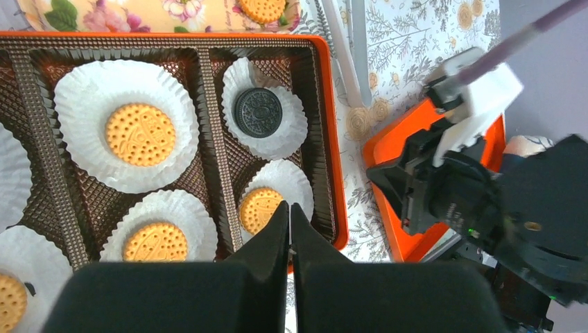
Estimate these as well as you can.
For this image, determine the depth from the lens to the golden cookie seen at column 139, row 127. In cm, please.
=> Around 23 cm
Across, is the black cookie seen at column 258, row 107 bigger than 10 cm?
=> No
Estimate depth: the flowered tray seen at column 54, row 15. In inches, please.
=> Around 8 in
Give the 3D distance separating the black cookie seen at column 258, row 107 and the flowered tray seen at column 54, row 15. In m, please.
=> Around 0.16 m
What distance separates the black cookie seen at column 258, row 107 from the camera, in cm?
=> Around 27 cm
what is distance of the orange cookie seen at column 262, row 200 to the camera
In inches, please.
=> Around 11 in
